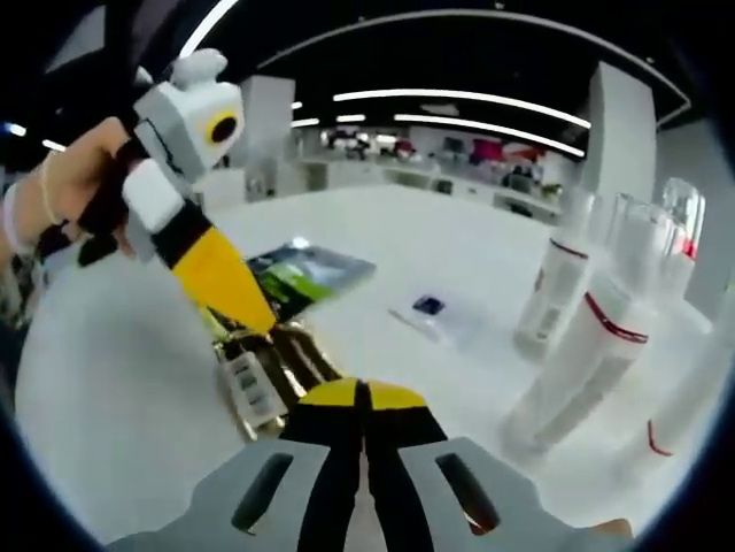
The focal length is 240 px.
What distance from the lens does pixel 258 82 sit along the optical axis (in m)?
2.934

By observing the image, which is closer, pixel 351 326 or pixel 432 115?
pixel 351 326

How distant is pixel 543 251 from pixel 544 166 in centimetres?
463.5

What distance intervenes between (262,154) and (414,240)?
13.852ft

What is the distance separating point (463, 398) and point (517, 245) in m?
0.382

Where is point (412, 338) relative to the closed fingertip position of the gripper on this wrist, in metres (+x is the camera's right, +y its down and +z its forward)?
(0.021, -0.011, 0.036)

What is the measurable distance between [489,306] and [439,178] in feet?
7.833

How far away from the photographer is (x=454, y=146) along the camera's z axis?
4.314 metres

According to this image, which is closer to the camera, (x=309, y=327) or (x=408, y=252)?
(x=309, y=327)

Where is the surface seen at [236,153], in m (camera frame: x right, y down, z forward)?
(-2.252, -2.113, 3.424)

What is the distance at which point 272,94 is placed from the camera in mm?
3225

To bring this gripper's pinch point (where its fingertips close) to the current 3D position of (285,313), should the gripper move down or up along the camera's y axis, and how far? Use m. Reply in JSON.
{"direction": "up", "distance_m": 0.027}

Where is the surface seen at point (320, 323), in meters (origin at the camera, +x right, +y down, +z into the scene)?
(-0.032, 0.035, 0.171)

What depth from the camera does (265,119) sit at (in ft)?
10.983

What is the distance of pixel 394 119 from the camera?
4350mm

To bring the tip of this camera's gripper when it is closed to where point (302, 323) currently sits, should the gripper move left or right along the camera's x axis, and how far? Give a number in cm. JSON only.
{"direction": "left", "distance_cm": 5.6}

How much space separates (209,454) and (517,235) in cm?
60.3

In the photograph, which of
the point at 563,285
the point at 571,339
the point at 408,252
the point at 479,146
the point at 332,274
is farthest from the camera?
the point at 479,146

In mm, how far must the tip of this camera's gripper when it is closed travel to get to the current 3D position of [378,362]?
15

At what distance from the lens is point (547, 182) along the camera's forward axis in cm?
339.6

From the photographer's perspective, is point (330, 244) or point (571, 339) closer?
point (571, 339)

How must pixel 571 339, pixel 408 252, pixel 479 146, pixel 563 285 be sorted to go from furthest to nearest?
pixel 479 146, pixel 408 252, pixel 563 285, pixel 571 339

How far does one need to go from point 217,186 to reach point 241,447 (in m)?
2.024

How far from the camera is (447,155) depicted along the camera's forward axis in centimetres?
443.7

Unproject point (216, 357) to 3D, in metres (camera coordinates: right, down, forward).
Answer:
(-0.095, 0.052, 0.128)

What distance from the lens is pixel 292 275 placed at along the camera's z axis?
8.74 inches

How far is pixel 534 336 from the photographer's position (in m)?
0.143
